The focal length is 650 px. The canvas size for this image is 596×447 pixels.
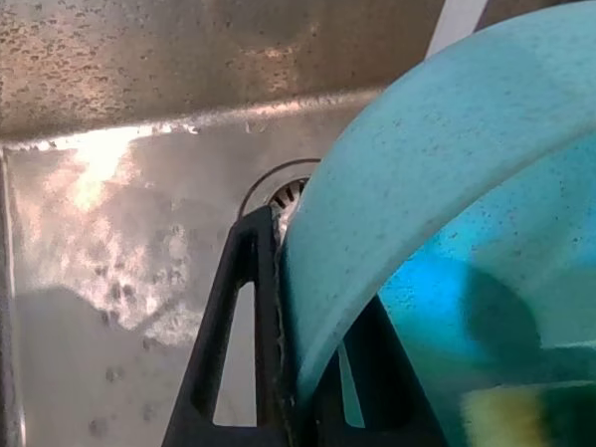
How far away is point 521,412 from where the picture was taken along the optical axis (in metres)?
0.160

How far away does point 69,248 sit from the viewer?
0.447 metres

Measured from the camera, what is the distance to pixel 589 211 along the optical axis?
0.478 ft

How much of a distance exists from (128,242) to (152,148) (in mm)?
69

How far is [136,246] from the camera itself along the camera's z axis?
17.72 inches

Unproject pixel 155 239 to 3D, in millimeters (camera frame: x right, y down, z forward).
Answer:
(-101, 12, 450)

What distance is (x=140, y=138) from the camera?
46.0cm

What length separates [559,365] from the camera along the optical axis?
162 millimetres

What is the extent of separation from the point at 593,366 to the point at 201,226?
0.319m

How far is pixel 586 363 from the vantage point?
0.160 metres

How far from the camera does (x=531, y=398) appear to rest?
160 millimetres

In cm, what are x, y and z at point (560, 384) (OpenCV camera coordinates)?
(6.2, 3.9, 16.1)
